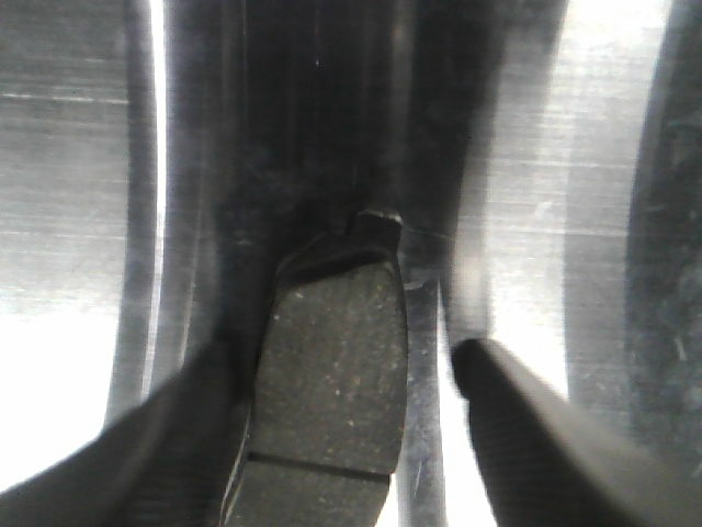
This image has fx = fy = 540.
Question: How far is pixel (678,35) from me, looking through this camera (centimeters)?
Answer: 11.4 cm

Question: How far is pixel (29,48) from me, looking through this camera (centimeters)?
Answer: 11.2 cm

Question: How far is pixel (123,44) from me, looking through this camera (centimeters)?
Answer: 11.2 cm

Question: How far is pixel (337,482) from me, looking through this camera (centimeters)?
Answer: 11.7 cm

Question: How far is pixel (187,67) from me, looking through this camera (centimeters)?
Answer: 11.5 cm

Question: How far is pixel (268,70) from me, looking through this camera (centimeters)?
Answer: 11.5 cm

